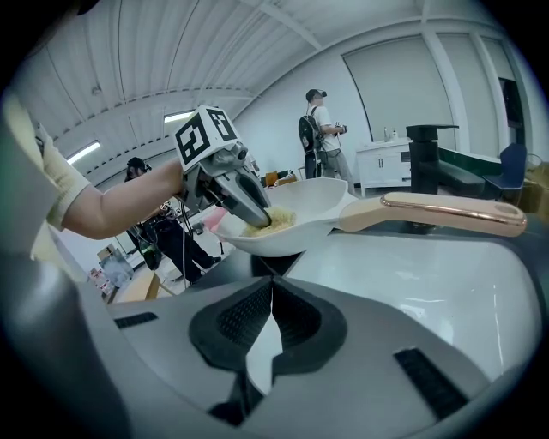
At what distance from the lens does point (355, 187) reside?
2337 mm

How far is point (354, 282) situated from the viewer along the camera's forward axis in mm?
163

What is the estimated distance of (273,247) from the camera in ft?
0.62

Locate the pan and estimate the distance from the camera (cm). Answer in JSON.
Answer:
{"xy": [309, 209], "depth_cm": 39.0}

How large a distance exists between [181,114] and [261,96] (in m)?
1.98

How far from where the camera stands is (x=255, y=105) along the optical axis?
2.84 metres

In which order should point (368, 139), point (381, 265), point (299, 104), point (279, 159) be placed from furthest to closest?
point (279, 159) > point (299, 104) > point (368, 139) > point (381, 265)

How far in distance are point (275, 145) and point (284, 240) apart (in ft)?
11.25

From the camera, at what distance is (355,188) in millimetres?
2322

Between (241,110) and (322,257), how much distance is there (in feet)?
14.05

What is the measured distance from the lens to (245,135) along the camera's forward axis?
11.683 ft

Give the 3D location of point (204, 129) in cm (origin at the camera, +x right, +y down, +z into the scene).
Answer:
(-8.3, -10.2, 12.9)

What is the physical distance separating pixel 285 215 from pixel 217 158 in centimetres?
12.6

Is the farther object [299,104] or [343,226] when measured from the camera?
[299,104]

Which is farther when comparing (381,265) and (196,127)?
(381,265)

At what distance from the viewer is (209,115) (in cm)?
13.2

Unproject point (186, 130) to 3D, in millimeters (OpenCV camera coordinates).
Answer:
(-115, -111, 134)

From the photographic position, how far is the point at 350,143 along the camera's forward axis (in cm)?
202.1
